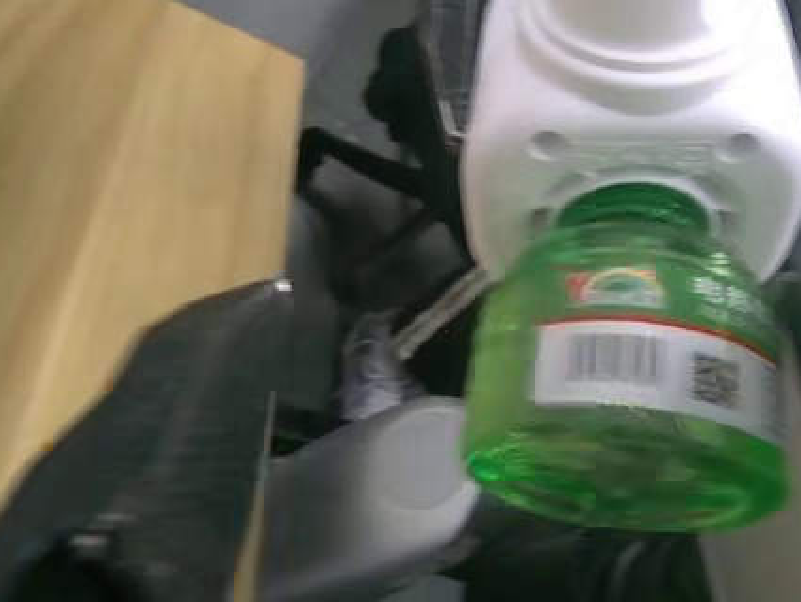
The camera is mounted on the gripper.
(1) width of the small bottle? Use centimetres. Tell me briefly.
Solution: For the small bottle, the width is 3.8 centimetres.
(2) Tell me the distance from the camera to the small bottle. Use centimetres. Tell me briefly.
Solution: The small bottle is at a depth of 8.2 centimetres.
